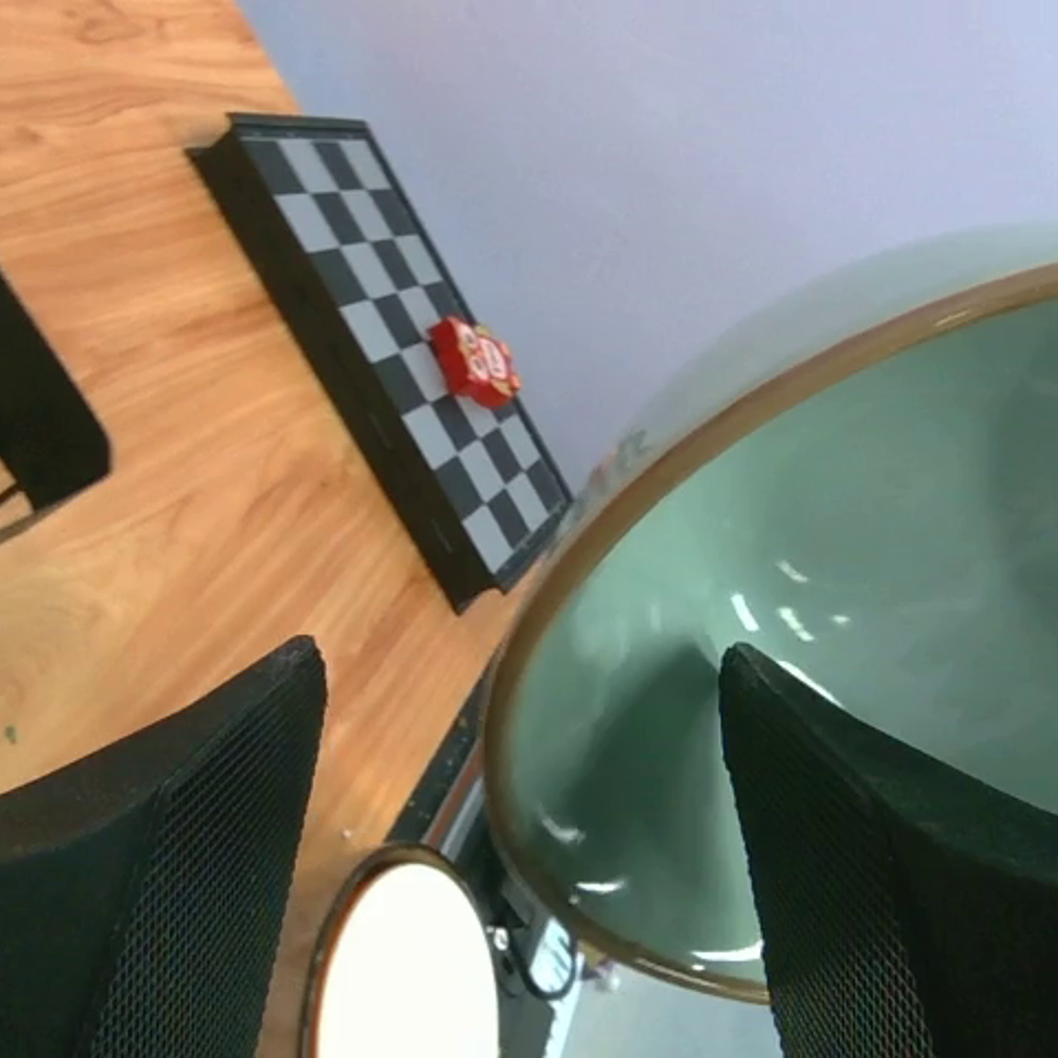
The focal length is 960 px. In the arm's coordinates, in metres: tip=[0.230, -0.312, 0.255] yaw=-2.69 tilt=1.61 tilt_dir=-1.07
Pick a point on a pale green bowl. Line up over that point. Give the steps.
Pale green bowl: pixel (1034, 474)
Going straight down, the gripper lands at: (519, 657)
Error right in the image ≈ 0.005 m
Error up in the image ≈ -0.004 m
Image right, in the arm's axes = (cos(yaw), sin(yaw)) = (cos(-2.69), sin(-2.69)) = (-0.900, -0.436)
Image up, in the arm's axes = (-sin(yaw), cos(yaw)) = (0.436, -0.900)
Move = error right * image right + error up * image up = 0.005 * (-0.900, -0.436) + (-0.004) * (0.436, -0.900) = (-0.006, 0.001) m
Target = tip + move = (0.230, -0.312) + (-0.006, 0.001) = (0.224, -0.311) m
Length of the move = sqrt((-0.006)^2 + 0.001^2) = 0.006 m
Lined up already (within 0.02 m)? 0.006 < 0.02, so yes
